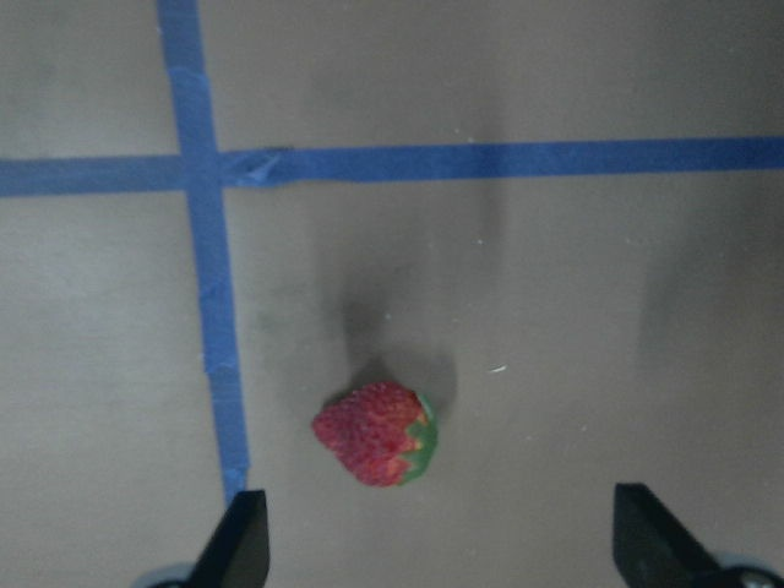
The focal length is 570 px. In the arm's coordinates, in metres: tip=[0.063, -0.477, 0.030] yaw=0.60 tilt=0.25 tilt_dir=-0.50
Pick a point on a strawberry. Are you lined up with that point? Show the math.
Strawberry: pixel (376, 429)
Spot straight below the gripper: (429, 474)
Gap right in the image ≈ -0.015 m
Gap up in the image ≈ 0.017 m
Image right, in the arm's axes = (cos(yaw), sin(yaw)) = (cos(0.60), sin(0.60)) = (0.825, 0.565)
Image up, in the arm's axes = (-sin(yaw), cos(yaw)) = (-0.565, 0.825)
Move = gap right × image right + gap up × image up = -0.015 × (0.825, 0.565) + 0.017 × (-0.565, 0.825) = (-0.022, 0.006) m
New position = tip + move = (0.063, -0.477) + (-0.022, 0.006) = (0.041, -0.471) m
Length of the move = √((-0.022)² + 0.006²) = 0.023 m
Lined up (within 0.02 m)? 0.023 ≥ 0.02, so no
